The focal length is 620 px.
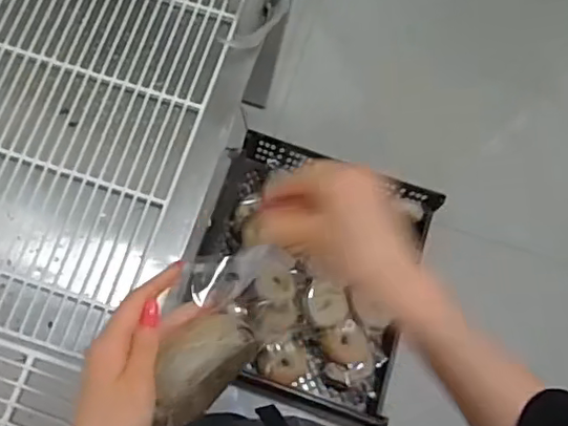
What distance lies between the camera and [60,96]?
0.741 meters

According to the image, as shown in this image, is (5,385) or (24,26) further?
(24,26)

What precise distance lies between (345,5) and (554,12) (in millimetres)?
799

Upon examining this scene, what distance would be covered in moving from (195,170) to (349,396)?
0.832 m

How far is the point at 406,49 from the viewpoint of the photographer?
6.747ft

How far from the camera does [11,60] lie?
74.2 centimetres

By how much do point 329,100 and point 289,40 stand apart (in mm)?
284

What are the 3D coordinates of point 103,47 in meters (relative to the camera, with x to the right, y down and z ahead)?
(-0.231, -0.209, 0.772)

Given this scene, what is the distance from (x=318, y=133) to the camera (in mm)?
1842

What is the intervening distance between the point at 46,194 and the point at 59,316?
0.146 meters

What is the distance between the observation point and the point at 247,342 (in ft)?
1.535

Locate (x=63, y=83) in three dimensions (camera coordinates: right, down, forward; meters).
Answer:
(-0.275, -0.161, 0.747)

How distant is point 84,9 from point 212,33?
16.7 cm

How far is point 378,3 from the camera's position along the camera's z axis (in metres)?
1.976

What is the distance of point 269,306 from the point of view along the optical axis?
135.7 cm

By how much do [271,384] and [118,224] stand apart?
0.763 metres

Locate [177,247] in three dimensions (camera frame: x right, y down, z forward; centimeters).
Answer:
(-12.6, 4.0, 71.1)

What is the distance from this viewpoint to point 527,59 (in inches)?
93.00

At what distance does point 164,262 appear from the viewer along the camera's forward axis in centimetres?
70.2
